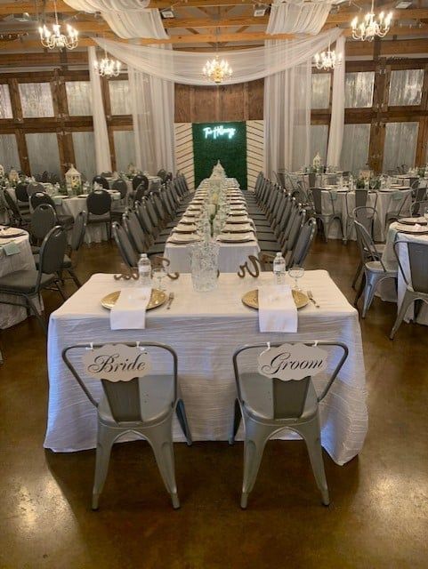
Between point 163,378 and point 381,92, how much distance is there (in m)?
11.1

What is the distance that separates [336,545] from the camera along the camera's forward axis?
1765 millimetres

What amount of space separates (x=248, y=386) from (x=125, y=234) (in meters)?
2.25

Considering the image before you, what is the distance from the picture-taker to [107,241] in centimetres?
746

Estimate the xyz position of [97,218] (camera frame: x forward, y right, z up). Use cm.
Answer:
(700, -186, 106)

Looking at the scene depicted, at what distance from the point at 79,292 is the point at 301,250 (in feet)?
6.04

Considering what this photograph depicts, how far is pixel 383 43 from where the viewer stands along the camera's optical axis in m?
10.6

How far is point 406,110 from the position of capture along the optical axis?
36.0 feet

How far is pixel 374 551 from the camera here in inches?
68.3

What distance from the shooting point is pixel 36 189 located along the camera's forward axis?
25.0 feet

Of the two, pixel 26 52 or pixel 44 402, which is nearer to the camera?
pixel 44 402

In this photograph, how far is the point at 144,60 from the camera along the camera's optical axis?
9.87 metres

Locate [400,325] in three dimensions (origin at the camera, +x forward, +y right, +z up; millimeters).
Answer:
(3771, 1607, -356)

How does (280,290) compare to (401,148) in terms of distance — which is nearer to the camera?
(280,290)

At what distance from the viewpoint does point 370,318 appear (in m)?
3.94

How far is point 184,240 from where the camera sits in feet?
12.8

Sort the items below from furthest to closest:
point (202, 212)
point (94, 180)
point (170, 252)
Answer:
point (94, 180) > point (202, 212) > point (170, 252)

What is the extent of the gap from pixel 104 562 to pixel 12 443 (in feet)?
3.35

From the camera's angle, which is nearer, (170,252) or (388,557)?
(388,557)

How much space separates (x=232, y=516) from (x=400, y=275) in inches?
99.8

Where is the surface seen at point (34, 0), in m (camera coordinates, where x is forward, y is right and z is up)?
(7.41, -3.04, 4.81)

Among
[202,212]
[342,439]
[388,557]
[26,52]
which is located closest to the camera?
[388,557]

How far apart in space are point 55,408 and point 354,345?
1.50 metres
